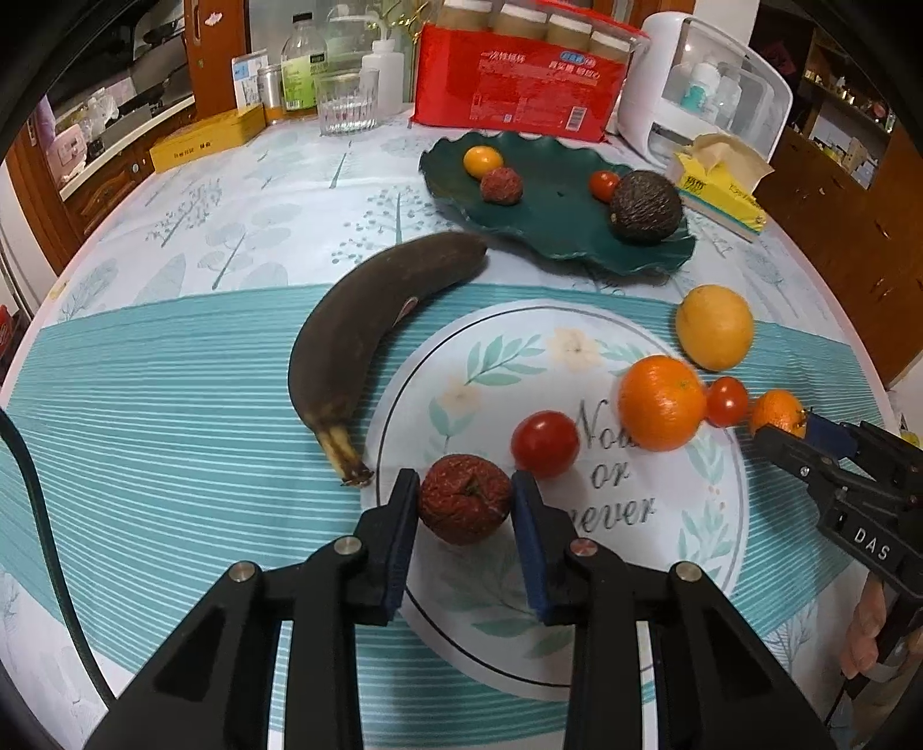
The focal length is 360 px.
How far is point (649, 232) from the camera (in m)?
0.222
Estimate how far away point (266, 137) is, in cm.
35.6
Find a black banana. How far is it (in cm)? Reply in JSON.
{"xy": [338, 340], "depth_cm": 13.8}
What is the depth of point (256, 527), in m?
0.121
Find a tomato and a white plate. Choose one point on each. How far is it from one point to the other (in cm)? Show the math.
Tomato: at (546, 441), depth ≈ 12.9 cm
White plate: at (505, 363), depth ≈ 17.4 cm
Offset in the image plane ≈ 3.4 cm
Depth offset = 17.4 - 12.9 = 4.5 cm
Total distance = √(offset in the image plane² + depth offset²) = √(3.4² + 4.5²) = 5.6 cm
